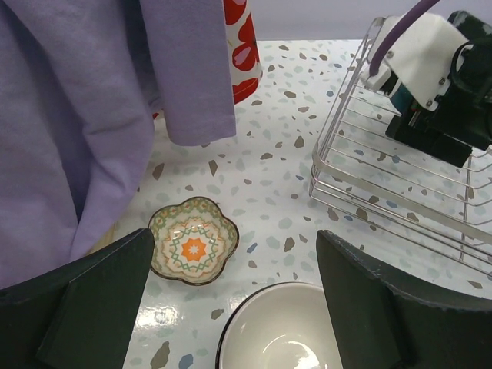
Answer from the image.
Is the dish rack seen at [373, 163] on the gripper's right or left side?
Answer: right
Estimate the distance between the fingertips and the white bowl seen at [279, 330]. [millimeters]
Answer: 153
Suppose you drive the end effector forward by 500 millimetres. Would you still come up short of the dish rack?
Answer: no
